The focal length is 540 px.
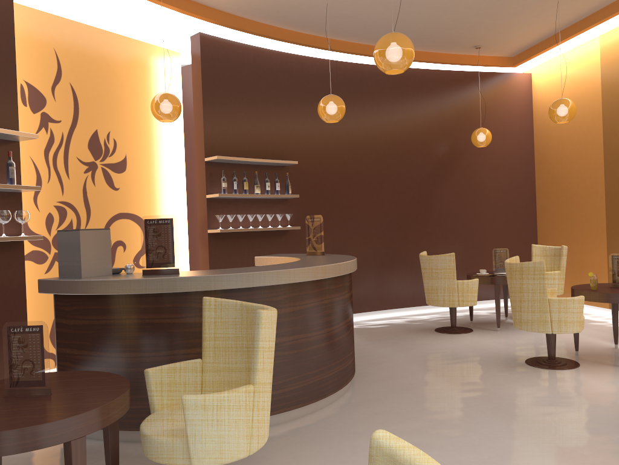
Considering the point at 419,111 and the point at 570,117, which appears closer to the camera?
the point at 570,117

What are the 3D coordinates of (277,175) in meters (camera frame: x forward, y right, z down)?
(7.06, -0.43, -0.75)

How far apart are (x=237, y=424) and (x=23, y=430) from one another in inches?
33.4

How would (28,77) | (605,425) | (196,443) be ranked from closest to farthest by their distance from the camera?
(196,443)
(605,425)
(28,77)

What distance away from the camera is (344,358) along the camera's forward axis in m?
4.37

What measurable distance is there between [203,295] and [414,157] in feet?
18.1

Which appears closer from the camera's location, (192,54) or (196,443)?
(196,443)

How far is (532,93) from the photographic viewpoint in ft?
29.1

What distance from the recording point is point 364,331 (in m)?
7.04

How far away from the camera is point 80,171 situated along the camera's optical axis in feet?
19.7

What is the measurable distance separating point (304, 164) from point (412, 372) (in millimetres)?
3498

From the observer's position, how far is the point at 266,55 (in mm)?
7158

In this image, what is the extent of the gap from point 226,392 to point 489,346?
4.28m

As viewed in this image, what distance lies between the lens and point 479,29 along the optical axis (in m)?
7.34

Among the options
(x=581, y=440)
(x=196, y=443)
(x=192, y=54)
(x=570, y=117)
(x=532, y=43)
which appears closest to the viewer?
(x=196, y=443)

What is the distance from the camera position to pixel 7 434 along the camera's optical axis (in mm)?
1987

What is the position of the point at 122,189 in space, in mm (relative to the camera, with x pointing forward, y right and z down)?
(6425, -2242, -511)

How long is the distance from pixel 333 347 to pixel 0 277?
2.85m

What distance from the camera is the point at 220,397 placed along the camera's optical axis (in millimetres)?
2345

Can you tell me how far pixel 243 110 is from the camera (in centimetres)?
691

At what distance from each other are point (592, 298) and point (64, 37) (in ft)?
20.0

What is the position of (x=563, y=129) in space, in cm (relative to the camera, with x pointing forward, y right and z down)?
(818, 388, -157)

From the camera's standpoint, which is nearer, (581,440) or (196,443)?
(196,443)
